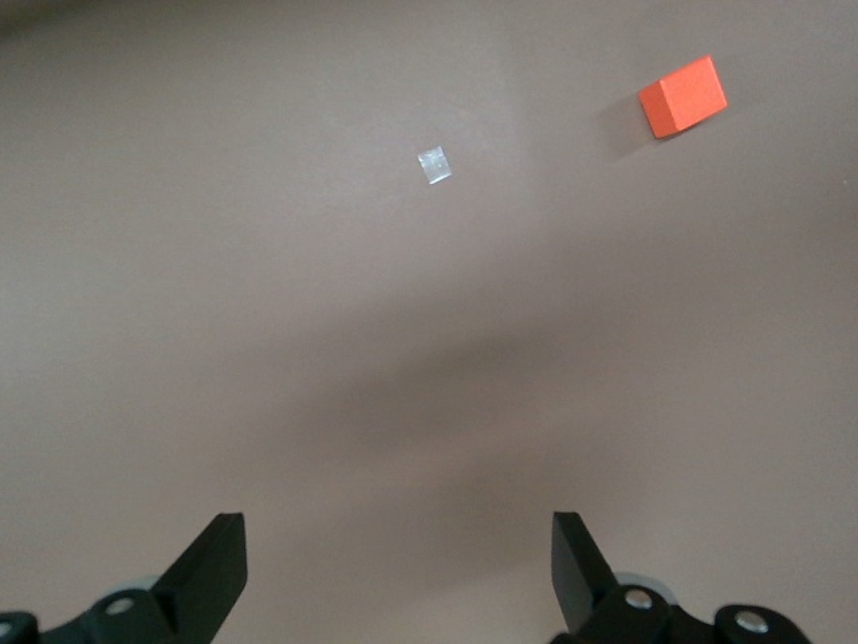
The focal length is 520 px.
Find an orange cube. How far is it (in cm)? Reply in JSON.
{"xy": [687, 97], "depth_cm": 46.7}
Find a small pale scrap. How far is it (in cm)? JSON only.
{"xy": [433, 160], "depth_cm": 51.3}
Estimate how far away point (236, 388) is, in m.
0.554
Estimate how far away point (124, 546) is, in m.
0.588
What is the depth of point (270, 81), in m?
0.492
